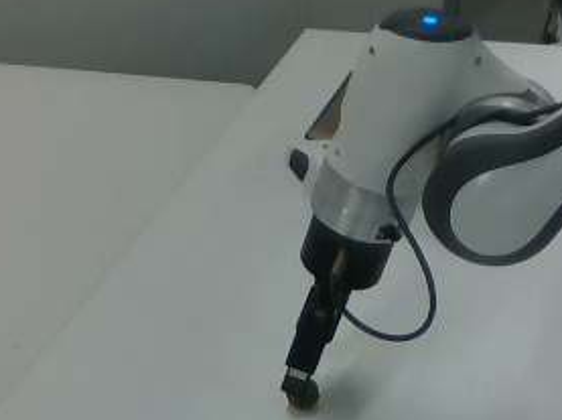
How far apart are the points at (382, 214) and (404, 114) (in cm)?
8.9
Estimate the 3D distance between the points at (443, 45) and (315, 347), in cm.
27.3
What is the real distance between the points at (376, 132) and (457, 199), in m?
0.106
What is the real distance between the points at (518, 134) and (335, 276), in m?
0.221
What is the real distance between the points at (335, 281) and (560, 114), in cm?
25.4
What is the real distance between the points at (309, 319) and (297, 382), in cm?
7.7
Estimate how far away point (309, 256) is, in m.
1.052
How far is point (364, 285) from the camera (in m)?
1.051
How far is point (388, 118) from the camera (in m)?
0.944
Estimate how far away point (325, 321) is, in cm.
103.7
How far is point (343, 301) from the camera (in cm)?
108.0
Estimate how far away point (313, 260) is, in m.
1.049
